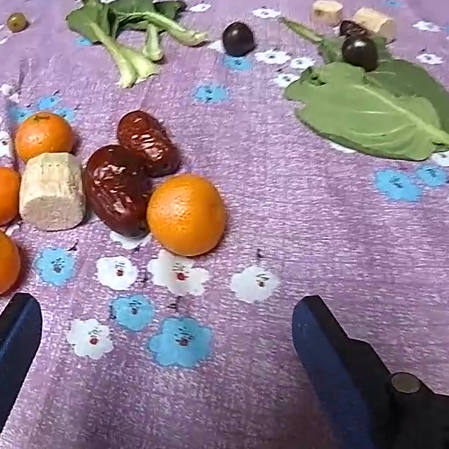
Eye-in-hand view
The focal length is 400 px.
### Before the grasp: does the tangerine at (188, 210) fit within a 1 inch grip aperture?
no

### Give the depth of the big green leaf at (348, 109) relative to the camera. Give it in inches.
about 9.1 inches

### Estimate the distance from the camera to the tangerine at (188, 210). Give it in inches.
about 6.6 inches

